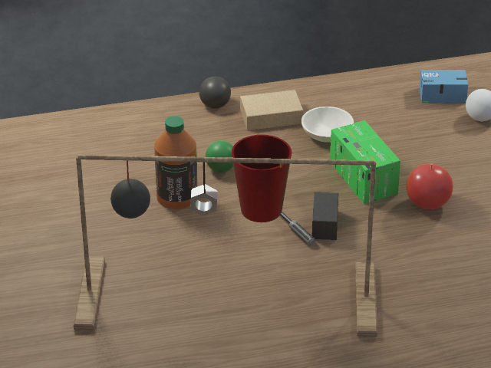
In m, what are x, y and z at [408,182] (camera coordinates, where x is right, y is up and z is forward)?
(0.264, 0.003, 2.628)

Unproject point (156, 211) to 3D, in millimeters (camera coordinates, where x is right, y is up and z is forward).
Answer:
(-146, -44, 2648)

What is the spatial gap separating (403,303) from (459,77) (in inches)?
22.51

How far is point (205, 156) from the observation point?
2712 mm

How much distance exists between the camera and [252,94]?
2911 millimetres

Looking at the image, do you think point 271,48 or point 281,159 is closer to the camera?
point 281,159

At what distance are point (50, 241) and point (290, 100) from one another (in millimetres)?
524

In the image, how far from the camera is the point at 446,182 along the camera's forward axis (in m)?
2.611

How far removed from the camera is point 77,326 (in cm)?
241.7

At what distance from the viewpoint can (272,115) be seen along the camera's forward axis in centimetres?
281.4

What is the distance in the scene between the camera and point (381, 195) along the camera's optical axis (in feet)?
8.743

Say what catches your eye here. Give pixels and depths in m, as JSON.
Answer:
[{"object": "ball", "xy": [215, 92], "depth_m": 2.839}]

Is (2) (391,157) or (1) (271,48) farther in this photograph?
(1) (271,48)

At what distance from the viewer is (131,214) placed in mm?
2349

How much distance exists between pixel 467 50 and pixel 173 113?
77.85 inches

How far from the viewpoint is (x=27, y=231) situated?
2607mm

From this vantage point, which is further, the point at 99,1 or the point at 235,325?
the point at 99,1

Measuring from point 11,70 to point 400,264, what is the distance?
2.288 metres
